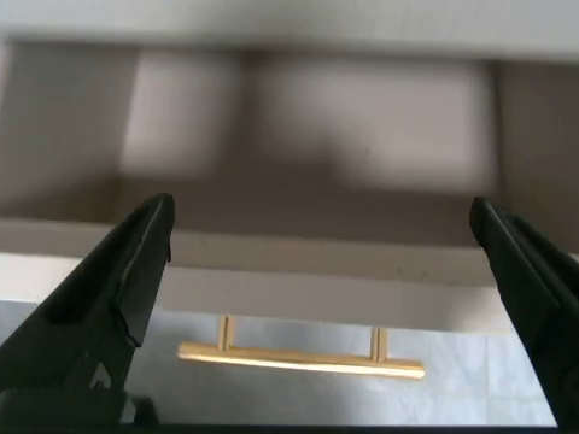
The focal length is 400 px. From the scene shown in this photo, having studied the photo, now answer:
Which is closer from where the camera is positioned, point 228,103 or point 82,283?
point 82,283

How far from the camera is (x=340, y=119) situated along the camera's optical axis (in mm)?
332

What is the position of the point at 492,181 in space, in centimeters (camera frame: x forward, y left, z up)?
(31.9, -16.6, 2.9)

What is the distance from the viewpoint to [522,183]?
0.958 ft

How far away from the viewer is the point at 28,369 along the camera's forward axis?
70mm

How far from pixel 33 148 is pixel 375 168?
0.785ft

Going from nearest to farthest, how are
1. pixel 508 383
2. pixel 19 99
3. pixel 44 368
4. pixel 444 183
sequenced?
pixel 44 368
pixel 19 99
pixel 444 183
pixel 508 383

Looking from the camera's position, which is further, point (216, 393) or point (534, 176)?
point (216, 393)

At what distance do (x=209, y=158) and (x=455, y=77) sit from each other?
0.221 m

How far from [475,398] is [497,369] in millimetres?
54

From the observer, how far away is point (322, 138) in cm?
33.1

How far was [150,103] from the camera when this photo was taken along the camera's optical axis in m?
0.347

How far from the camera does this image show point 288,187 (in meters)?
0.330

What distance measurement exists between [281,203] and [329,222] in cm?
4.3

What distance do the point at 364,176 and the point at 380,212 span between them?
3.2 cm

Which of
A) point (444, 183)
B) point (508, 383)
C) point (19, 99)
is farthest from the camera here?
point (508, 383)

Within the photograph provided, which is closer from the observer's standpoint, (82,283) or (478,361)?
(82,283)

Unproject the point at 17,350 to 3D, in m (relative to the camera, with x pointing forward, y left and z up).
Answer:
(0.073, 0.050, -0.024)

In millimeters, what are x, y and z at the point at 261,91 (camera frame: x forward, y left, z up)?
(342, 24, 109)

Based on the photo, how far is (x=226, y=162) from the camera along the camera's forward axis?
338 mm

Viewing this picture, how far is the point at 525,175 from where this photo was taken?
29.1 centimetres

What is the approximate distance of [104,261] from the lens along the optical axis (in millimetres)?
93

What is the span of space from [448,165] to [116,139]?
271 millimetres
